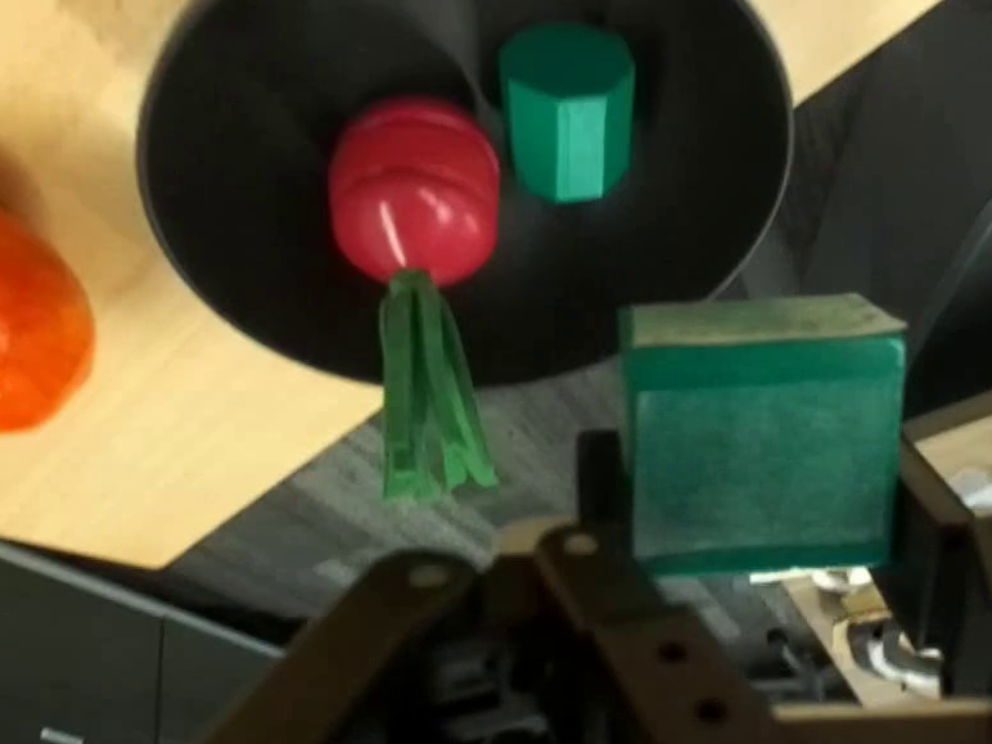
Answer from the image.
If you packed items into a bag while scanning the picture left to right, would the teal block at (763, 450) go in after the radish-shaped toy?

yes

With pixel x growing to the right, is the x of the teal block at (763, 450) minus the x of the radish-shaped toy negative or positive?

positive

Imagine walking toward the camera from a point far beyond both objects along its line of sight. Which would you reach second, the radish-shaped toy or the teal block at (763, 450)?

the teal block

